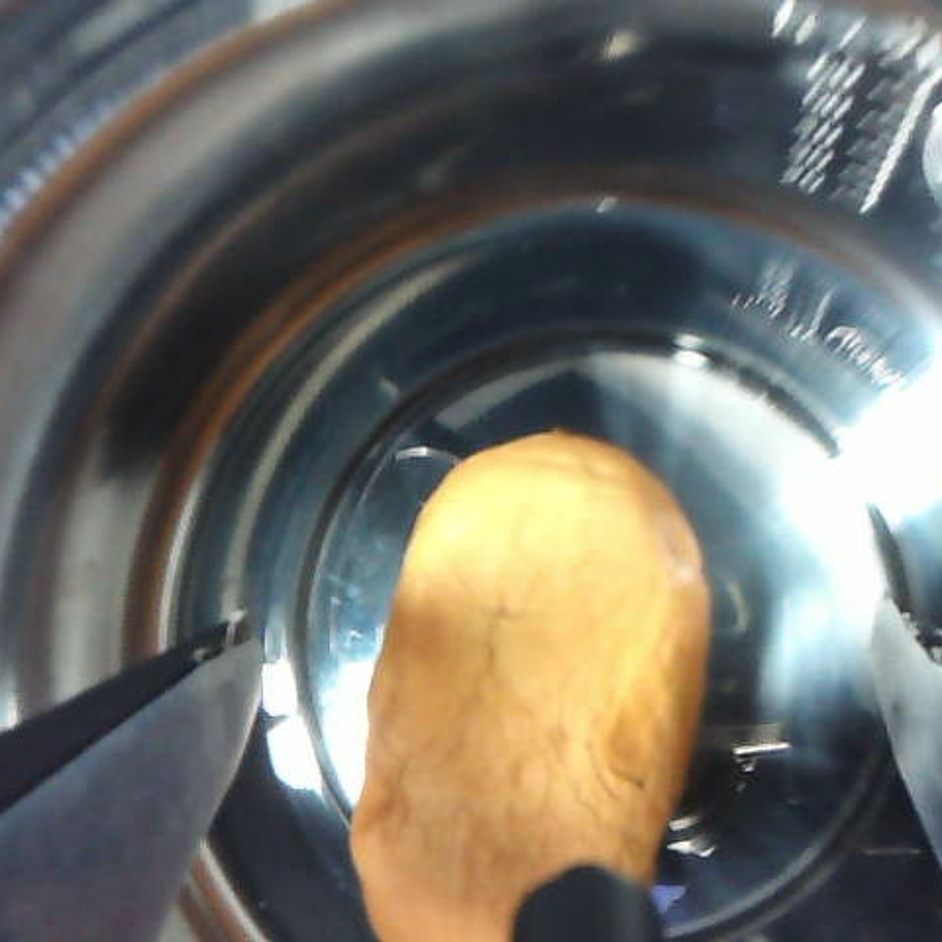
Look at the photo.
Give the sideways, vertical and forward/back distances from the fingertips to the orange-brown potato. (in inches) Answer: 0.2 inches to the left, 0.0 inches down, 0.3 inches back.
